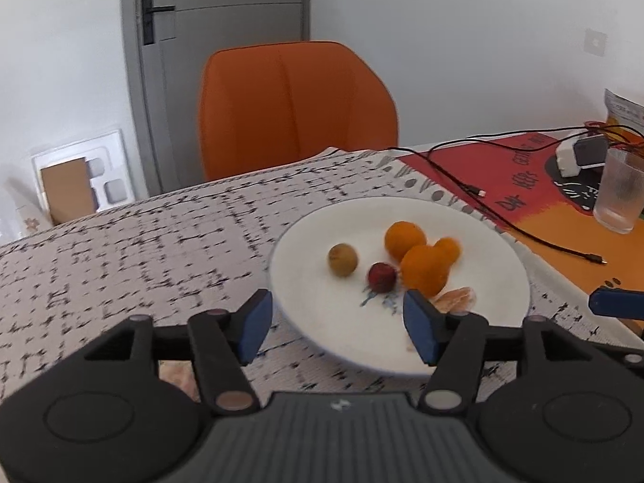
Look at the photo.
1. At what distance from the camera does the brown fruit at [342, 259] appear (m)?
Depth: 0.29 metres.
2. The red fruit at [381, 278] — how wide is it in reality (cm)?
That'd be about 2 centimetres.
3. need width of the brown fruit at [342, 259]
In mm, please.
Best guess: 25 millimetres.
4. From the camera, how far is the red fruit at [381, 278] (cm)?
28 centimetres or so.
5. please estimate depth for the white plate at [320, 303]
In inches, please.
About 10 inches from the camera.
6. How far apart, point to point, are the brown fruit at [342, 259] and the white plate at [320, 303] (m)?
About 0.04 metres.
